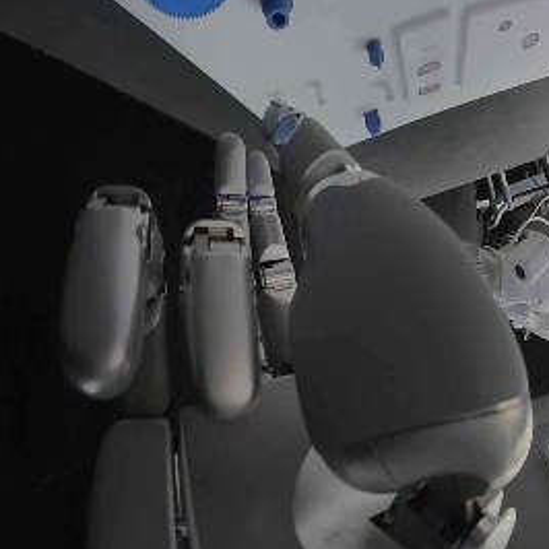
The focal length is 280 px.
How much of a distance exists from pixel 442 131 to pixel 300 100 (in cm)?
24.9

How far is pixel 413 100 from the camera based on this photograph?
260 mm

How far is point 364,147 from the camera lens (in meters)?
0.379

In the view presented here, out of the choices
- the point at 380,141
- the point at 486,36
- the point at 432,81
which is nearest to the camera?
the point at 486,36

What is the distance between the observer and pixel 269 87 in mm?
236

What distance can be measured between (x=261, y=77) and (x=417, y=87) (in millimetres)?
166

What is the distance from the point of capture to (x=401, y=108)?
0.926 feet

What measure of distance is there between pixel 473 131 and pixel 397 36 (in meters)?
0.283

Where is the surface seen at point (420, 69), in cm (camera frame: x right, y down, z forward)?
(13.7, -15.5, 21.0)

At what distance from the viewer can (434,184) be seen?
0.587 metres

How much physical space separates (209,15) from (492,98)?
1.198ft

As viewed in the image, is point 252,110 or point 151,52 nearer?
point 151,52

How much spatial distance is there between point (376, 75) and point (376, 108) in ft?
0.183

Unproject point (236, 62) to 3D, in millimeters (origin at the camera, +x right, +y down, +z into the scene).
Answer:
(-36, -138, 203)

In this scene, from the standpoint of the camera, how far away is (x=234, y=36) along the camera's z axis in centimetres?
17.6

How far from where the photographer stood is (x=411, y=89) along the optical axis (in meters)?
0.240

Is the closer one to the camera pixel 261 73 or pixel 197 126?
pixel 261 73

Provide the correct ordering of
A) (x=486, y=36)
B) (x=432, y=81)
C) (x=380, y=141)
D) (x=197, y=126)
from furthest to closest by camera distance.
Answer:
(x=380, y=141)
(x=197, y=126)
(x=432, y=81)
(x=486, y=36)

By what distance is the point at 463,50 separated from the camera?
185mm

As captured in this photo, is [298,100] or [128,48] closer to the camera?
[128,48]

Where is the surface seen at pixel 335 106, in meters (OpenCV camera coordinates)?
(0.064, -0.146, 0.273)

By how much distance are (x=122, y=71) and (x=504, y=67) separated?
38.4 centimetres

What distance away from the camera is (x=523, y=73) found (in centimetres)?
20.3
